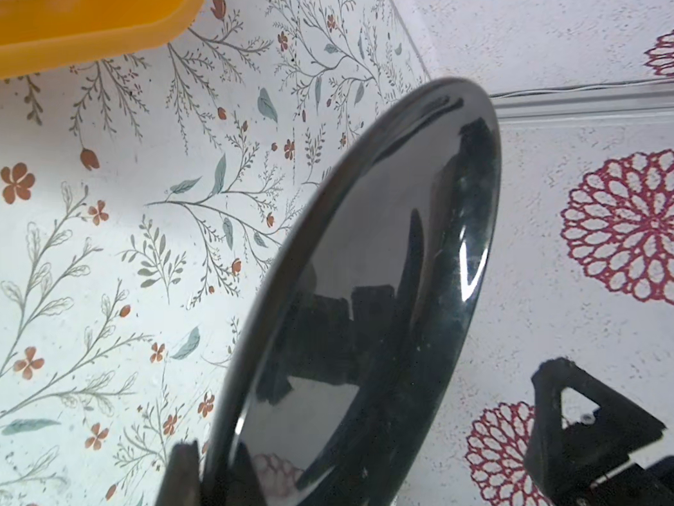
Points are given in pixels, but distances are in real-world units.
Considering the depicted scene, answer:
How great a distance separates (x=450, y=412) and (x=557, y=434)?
58.8cm

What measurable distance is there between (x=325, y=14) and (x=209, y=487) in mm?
404

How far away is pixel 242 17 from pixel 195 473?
28.8 centimetres

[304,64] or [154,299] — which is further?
[304,64]

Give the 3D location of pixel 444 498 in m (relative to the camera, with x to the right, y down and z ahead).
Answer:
(0.160, 0.375, 0.820)

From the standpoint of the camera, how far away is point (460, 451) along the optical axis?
822 mm

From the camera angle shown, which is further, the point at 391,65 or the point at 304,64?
the point at 391,65

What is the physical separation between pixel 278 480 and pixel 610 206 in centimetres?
79.3

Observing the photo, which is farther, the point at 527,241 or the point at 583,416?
the point at 527,241

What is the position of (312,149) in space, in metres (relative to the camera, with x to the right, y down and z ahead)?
(-0.026, -0.090, 0.402)

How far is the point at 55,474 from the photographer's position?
0.194 metres

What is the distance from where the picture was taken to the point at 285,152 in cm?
35.9

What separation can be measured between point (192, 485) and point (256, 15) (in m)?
0.306

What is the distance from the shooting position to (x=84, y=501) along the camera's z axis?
213 mm

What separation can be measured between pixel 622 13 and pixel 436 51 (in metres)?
0.211

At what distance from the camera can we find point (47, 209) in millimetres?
171

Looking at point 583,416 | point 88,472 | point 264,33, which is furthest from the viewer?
point 264,33

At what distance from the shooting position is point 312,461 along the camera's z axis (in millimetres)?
157

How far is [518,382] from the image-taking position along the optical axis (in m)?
0.811

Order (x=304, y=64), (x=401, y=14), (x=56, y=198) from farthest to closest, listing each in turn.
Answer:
(x=401, y=14) > (x=304, y=64) > (x=56, y=198)

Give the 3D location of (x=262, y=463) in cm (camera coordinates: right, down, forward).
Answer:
(-2.3, 5.9, 13.3)

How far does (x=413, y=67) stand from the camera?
2.085 ft

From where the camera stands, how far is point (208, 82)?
0.263 meters
